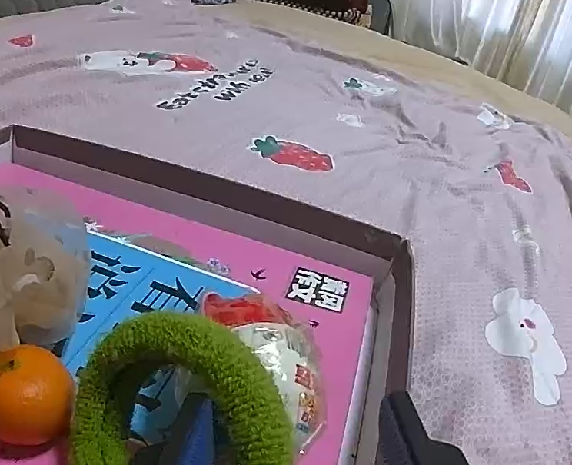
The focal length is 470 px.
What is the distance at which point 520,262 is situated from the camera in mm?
354

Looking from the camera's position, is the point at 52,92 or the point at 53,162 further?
the point at 52,92

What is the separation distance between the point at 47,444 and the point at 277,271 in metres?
0.16

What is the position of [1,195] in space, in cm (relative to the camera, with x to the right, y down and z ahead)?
(-12.9, -2.0, 18.6)

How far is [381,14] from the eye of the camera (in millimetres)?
2309

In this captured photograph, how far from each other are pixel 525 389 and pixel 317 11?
1.81 metres

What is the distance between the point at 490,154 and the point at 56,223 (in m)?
0.55

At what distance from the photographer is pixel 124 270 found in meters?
0.24

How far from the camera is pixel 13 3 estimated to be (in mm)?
810

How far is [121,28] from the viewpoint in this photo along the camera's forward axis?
2.286 feet

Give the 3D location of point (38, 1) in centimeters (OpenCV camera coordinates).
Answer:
(-56.4, -54.2, 88.2)

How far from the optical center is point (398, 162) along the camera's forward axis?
47.9cm

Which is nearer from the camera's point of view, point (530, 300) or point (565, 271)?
point (530, 300)

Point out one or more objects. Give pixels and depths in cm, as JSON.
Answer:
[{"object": "fuzzy green scrunchie", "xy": [184, 362], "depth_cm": 12.2}, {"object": "red-and-white wrapped snack", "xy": [284, 362], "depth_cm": 14.1}]

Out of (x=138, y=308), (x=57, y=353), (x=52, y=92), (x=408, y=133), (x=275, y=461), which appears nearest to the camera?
(x=275, y=461)

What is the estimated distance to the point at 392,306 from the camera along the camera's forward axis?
24.5cm

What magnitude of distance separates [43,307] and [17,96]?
0.35 m

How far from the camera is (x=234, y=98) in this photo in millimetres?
515
